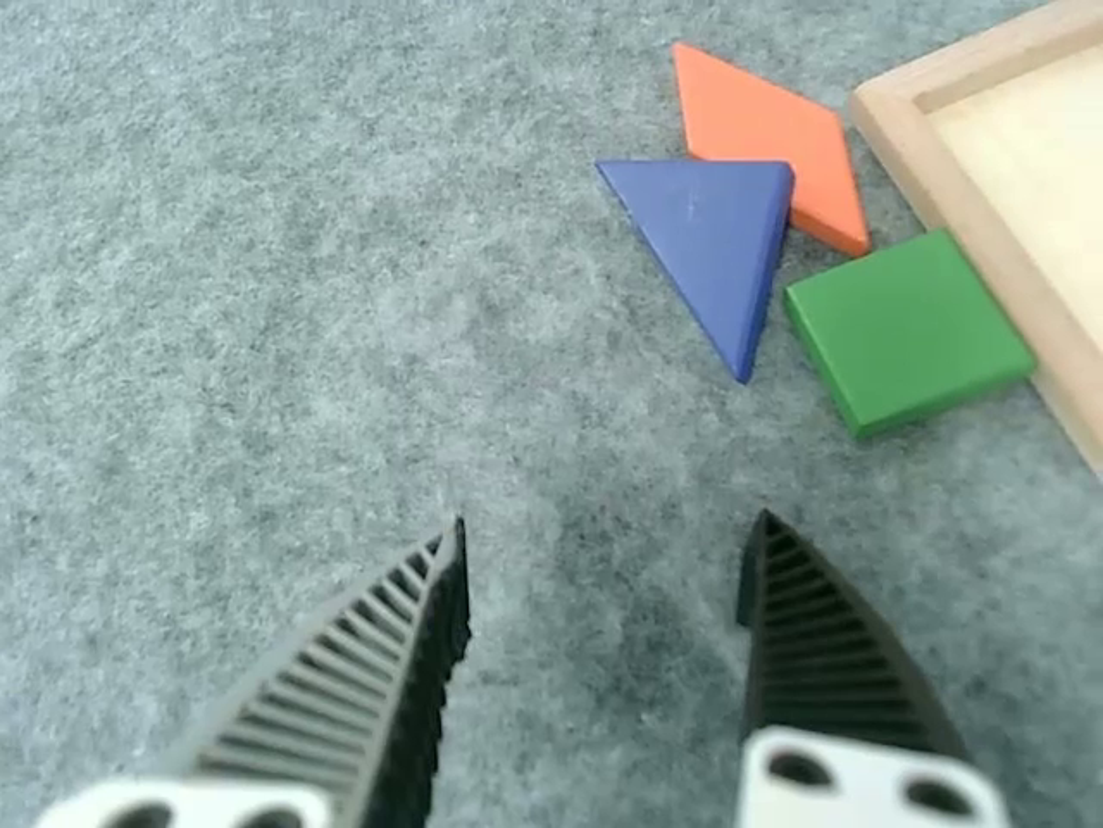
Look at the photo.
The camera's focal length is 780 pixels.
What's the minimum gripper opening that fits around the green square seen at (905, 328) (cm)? 3.7 centimetres or so.
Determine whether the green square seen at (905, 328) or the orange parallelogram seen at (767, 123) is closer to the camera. It looks like the green square is nearer.
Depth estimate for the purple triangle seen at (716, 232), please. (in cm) Approximately 17.3 centimetres.
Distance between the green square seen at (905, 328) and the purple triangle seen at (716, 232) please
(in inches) It comes to 1.8 inches.
